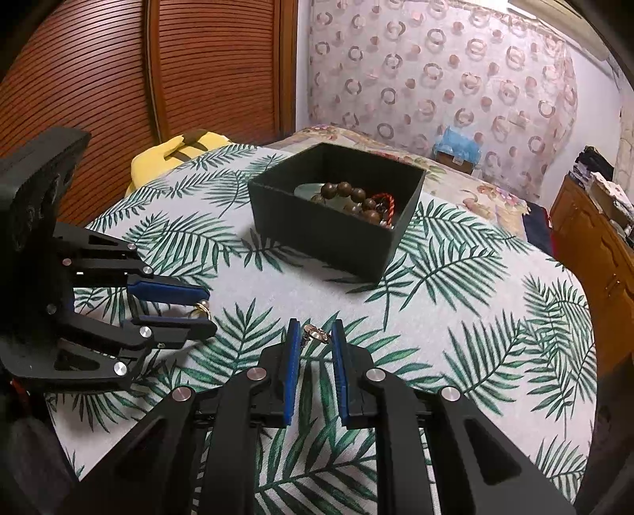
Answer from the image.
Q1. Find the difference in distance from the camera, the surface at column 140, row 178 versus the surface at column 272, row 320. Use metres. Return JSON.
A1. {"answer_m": 0.308}

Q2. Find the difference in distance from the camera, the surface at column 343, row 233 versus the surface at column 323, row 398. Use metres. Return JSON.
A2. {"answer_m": 0.042}

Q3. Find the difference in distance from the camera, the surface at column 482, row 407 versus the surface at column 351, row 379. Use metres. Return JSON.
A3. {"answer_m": 0.036}

